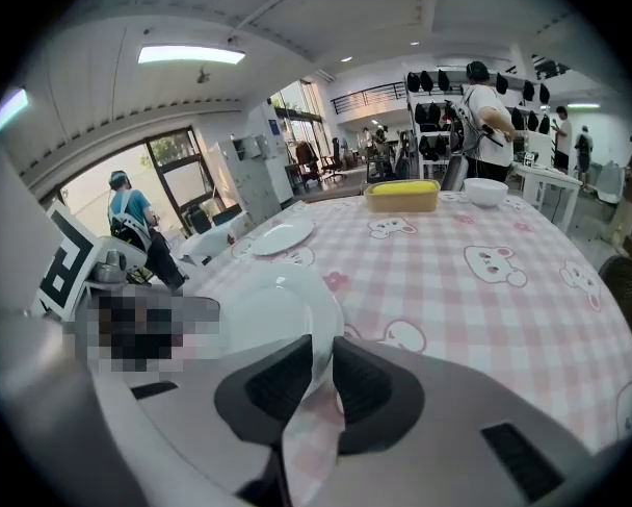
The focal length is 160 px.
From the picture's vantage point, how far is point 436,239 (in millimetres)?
203

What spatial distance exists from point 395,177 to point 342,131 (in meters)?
4.873

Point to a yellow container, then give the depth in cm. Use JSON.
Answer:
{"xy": [402, 196], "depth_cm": 28.8}

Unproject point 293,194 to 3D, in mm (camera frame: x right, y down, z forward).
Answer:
(-593, -1567, 4016)

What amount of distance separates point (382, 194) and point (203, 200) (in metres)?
3.653

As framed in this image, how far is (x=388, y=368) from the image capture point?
6.1 centimetres

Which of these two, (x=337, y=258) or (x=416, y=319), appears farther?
(x=337, y=258)

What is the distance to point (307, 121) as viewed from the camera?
484.8 cm

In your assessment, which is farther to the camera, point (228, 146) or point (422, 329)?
point (228, 146)

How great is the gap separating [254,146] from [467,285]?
11.764 ft

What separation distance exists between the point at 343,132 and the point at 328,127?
2.216ft

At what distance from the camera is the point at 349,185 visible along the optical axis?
3.453 meters

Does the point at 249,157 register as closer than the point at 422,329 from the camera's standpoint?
No

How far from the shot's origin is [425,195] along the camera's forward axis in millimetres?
264

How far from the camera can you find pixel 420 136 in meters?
1.521

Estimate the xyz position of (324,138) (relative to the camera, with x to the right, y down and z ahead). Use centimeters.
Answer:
(31.5, -446.1, 539.3)

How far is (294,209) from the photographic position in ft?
1.779

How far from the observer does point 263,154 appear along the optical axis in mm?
2947

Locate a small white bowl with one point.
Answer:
[485, 192]
